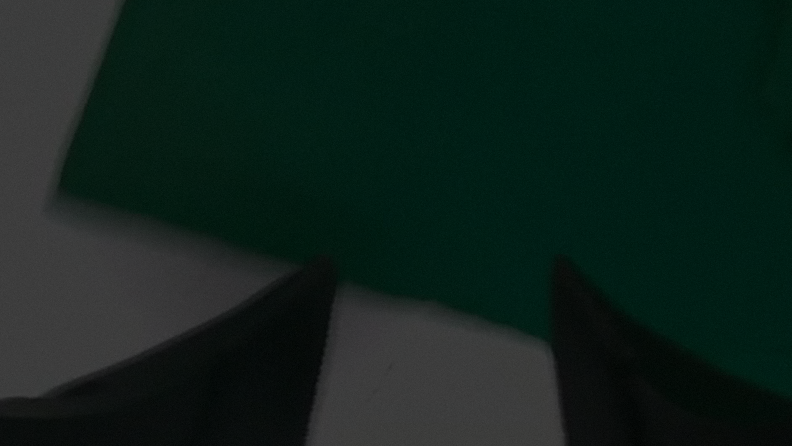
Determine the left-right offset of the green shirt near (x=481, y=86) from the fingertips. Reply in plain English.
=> The side offset from the fingertips to the green shirt near (x=481, y=86) works out to 0.014 m to the right.
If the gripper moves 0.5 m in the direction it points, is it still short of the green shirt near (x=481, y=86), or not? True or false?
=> False.
